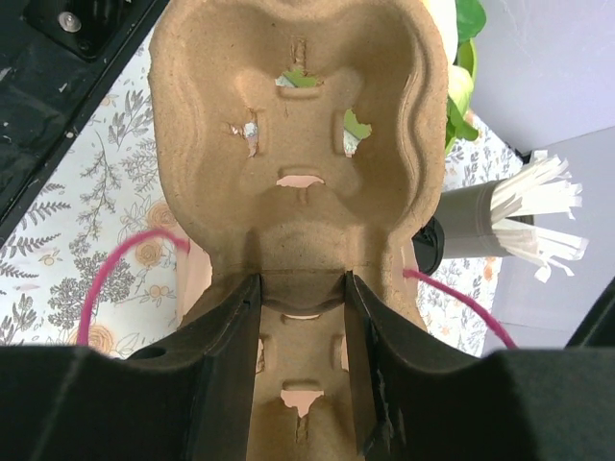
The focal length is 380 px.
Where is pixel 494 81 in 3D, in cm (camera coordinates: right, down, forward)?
(35.5, -29.2, 71.2)

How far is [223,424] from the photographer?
0.077 m

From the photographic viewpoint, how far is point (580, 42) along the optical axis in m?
0.591

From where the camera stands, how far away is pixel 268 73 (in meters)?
0.161

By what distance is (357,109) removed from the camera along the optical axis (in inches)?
6.51

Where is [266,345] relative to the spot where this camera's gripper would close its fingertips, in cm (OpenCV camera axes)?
(-1.6, 2.8, 1.2)

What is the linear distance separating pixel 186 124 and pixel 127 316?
31.9 cm

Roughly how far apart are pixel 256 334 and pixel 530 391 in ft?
0.319

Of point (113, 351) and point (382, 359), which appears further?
point (113, 351)

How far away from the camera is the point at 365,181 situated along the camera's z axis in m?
0.167

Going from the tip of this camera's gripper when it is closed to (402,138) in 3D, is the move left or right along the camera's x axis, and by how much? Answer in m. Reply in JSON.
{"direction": "right", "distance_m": 0.036}

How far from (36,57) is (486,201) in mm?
526

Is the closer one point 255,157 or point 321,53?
point 321,53

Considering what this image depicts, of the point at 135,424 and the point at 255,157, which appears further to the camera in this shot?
the point at 255,157

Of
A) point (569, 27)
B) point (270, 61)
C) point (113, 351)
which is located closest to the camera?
point (270, 61)

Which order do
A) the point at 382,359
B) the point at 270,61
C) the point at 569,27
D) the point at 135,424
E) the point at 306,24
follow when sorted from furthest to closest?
1. the point at 569,27
2. the point at 270,61
3. the point at 306,24
4. the point at 382,359
5. the point at 135,424

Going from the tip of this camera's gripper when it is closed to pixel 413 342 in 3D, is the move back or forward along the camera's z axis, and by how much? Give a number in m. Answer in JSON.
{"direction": "back", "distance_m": 0.067}

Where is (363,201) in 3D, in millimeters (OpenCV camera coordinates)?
(24, -14, 162)

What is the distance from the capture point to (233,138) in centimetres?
16.0

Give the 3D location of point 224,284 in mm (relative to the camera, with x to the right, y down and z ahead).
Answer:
(-32, 19, 143)

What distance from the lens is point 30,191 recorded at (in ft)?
1.172

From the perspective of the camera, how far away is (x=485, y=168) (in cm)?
74.0

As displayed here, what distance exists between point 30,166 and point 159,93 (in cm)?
31.6

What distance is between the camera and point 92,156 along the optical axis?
1.266ft

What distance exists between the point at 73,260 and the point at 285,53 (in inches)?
12.92

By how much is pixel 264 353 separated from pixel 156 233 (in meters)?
0.290

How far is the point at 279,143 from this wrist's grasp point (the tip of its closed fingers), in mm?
67
